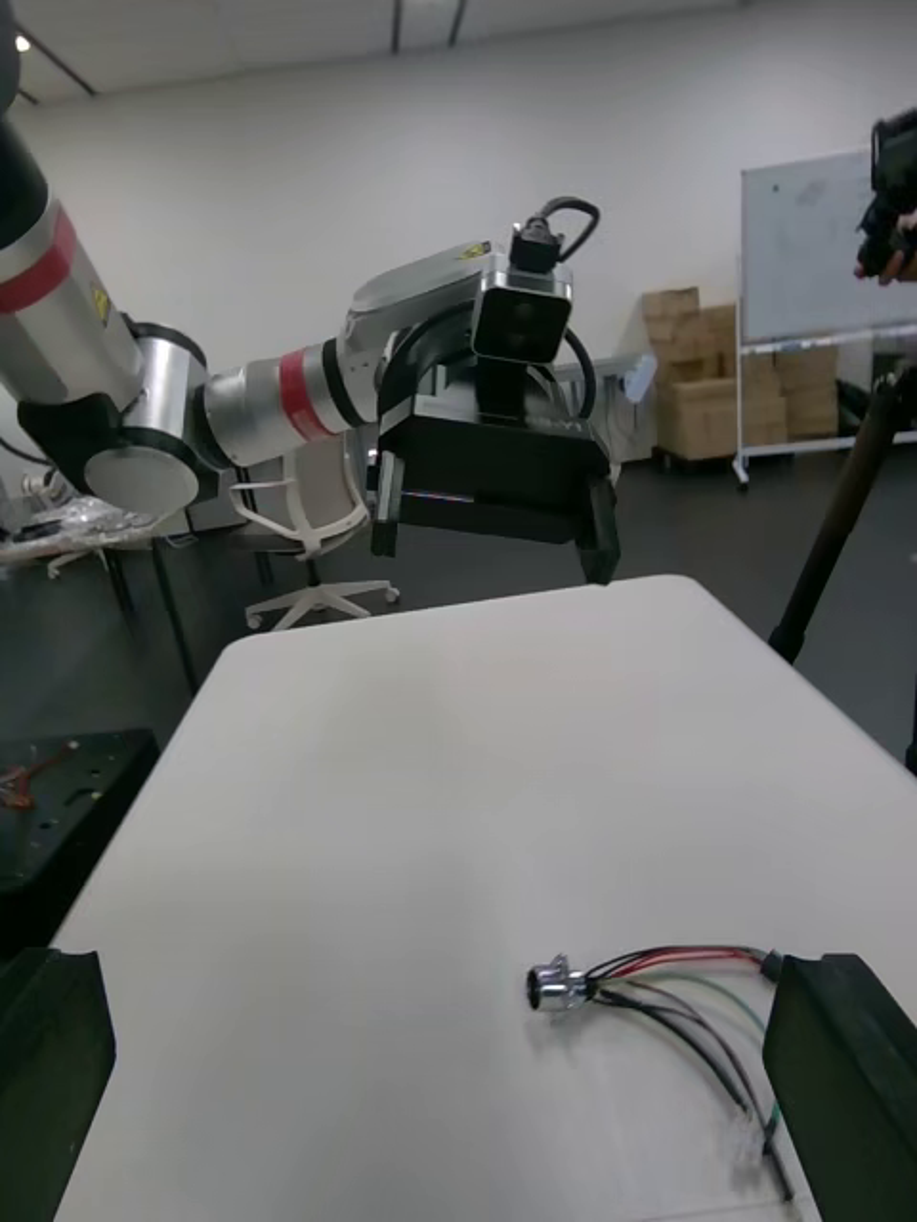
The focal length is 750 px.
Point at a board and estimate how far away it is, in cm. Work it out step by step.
Location: (801, 239)
Edges: (811, 161), (832, 334)
Apparent size = √((832 - 811)² + (334 - 161)²) = 174 px
Real size ≈ 94.3 cm
Depth = focal length · real size / apparent size = 750 · 94.3 / 174 = 406.5 cm
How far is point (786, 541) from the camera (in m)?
3.608
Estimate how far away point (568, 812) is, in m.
0.664
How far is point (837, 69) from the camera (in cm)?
478.9
